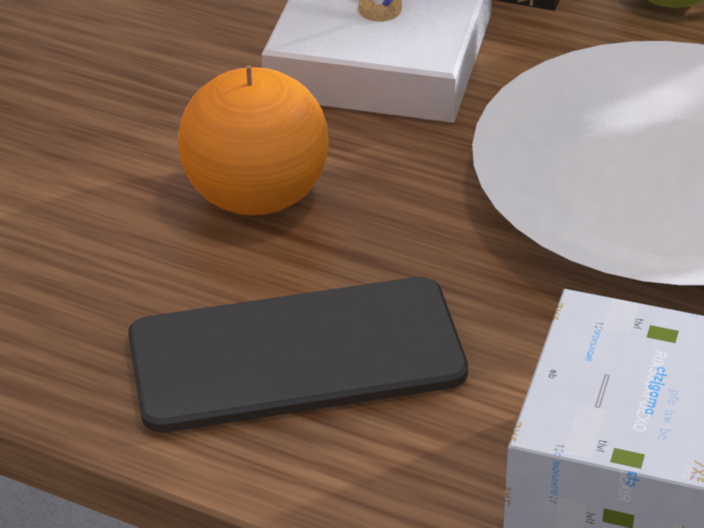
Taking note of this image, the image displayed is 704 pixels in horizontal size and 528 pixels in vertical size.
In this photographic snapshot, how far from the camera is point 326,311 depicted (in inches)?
33.08

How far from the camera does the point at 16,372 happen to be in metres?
0.825

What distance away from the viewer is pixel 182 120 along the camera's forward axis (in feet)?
2.909

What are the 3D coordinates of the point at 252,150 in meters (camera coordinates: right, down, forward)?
(-0.047, -0.053, 0.861)

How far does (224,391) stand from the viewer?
80.2 cm

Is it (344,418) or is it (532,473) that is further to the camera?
(344,418)

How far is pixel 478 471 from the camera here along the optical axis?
0.774m

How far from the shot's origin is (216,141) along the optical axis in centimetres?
86.4

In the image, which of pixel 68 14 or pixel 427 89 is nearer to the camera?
pixel 427 89

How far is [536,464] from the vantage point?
0.696m

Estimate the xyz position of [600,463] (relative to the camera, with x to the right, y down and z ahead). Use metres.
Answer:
(0.093, 0.075, 0.686)

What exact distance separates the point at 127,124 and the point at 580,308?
1.032ft

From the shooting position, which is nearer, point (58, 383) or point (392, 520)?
point (392, 520)

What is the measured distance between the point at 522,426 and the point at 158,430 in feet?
0.570

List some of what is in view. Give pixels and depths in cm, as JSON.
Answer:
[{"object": "phone", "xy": [294, 353], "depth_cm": 81.9}]

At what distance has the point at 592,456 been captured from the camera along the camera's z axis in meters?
0.689

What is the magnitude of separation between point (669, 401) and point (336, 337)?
0.175 m

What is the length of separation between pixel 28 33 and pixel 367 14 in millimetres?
198
